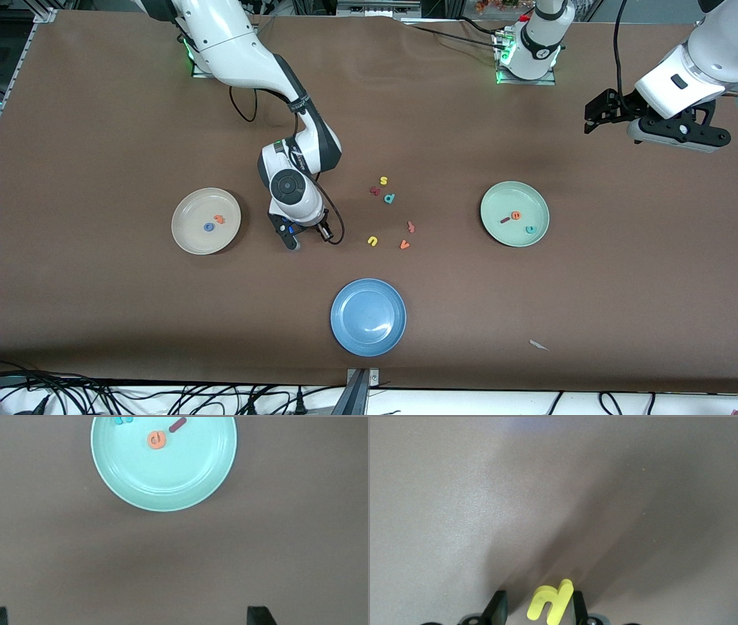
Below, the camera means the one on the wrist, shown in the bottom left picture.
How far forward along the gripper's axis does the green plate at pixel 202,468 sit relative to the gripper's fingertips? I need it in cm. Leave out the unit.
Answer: 41.0
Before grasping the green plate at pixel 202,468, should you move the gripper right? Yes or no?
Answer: yes
